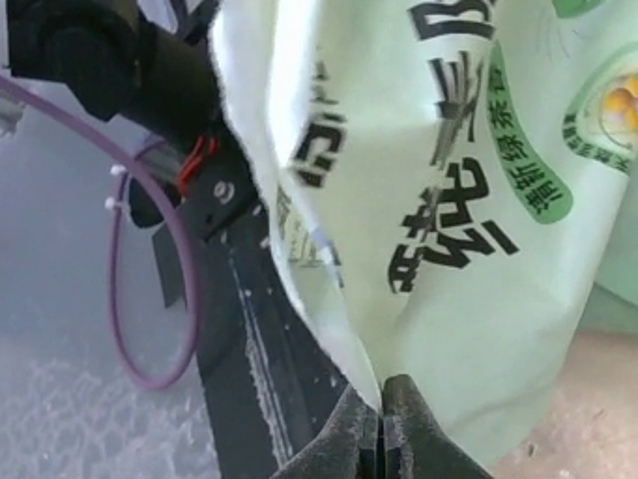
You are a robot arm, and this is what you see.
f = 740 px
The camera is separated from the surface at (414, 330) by 149mm.
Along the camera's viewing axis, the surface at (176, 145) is 508mm out.
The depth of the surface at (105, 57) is 428mm.
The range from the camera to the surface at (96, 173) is 626mm.
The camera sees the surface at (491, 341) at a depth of 159mm.
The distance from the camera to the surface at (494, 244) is 167mm.
